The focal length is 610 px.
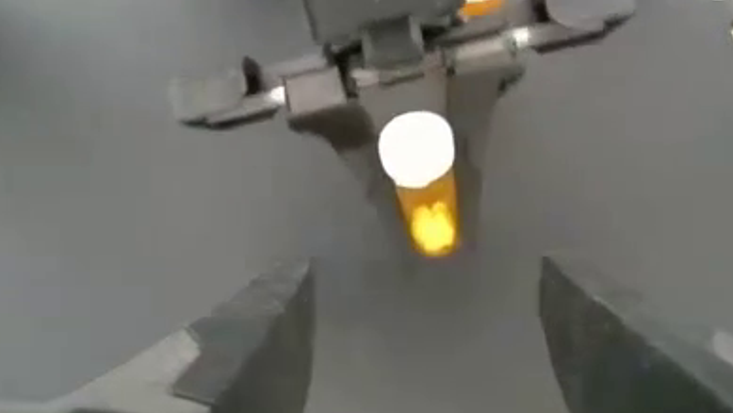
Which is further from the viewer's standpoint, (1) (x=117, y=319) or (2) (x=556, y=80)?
(2) (x=556, y=80)

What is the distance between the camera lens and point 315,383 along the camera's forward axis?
0.285m

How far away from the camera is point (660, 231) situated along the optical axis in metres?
0.311

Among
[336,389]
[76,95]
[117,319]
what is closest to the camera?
[336,389]

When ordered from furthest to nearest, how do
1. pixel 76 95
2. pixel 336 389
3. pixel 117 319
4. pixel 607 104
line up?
pixel 76 95 → pixel 607 104 → pixel 117 319 → pixel 336 389

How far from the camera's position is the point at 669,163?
334mm

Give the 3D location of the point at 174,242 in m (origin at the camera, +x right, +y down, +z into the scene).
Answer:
(-0.105, 0.019, 0.336)

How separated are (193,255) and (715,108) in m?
0.310

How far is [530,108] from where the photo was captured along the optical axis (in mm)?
366

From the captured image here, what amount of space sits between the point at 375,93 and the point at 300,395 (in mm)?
159

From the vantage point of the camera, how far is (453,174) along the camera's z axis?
9.54 inches

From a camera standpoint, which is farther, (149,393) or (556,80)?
(556,80)

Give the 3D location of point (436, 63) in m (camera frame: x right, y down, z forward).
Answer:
(0.027, -0.056, 0.236)

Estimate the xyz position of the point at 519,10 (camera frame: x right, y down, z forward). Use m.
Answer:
(0.061, -0.078, 0.239)

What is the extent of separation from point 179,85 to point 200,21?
0.236 m

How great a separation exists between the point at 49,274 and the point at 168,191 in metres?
0.077

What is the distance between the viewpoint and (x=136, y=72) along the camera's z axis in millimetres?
420

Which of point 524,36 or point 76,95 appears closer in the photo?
point 524,36

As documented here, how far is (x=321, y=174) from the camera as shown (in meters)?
0.353

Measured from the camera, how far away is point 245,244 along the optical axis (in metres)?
0.331

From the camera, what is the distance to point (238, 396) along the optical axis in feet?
0.221

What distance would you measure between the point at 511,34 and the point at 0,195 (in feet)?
1.033

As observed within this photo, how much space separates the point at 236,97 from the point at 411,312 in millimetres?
136
